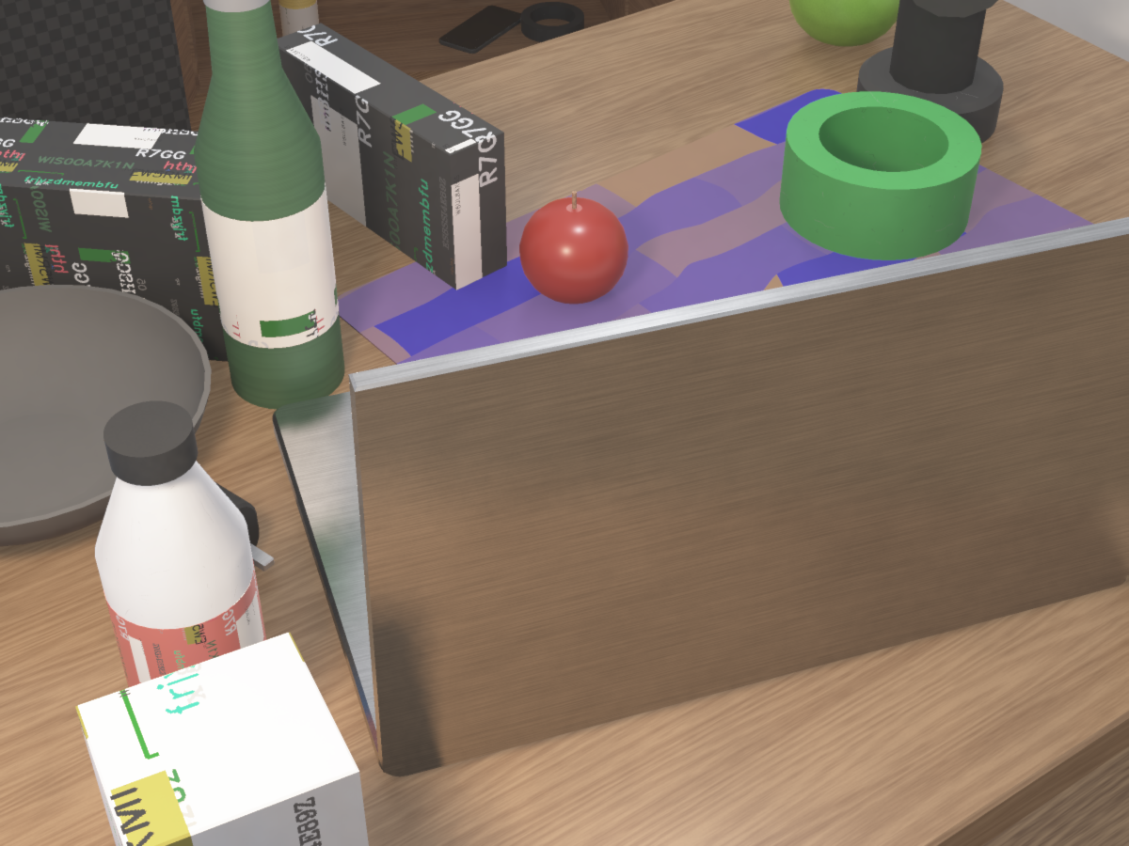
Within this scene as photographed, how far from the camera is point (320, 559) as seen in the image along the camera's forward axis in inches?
29.01

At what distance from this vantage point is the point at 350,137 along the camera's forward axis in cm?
93.5

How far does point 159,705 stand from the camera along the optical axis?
1.701 ft

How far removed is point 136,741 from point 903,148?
655 millimetres

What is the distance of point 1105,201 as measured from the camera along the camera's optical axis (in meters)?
0.995

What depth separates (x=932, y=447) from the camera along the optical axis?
2.012ft

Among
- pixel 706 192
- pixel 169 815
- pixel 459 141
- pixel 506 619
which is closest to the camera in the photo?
pixel 169 815

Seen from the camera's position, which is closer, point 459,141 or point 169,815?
point 169,815

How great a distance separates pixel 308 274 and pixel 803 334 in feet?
1.077

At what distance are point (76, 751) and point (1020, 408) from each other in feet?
1.323

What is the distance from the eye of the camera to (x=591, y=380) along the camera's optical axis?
524 millimetres

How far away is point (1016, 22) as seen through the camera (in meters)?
1.181

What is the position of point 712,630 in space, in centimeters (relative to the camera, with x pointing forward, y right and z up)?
(65.4, 6.0, -8.4)

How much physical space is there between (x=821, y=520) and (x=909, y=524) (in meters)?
0.044

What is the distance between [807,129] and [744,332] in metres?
0.464

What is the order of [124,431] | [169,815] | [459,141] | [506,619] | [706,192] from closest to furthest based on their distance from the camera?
[169,815]
[124,431]
[506,619]
[459,141]
[706,192]

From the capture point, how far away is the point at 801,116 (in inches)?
38.42

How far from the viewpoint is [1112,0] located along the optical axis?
4.179 ft

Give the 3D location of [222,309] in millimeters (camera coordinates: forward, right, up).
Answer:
(814, -172, 57)

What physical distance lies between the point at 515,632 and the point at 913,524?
16.6 centimetres

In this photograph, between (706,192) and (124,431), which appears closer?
(124,431)

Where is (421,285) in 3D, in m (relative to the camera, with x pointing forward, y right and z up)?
(0.923, -0.082, 0.078)
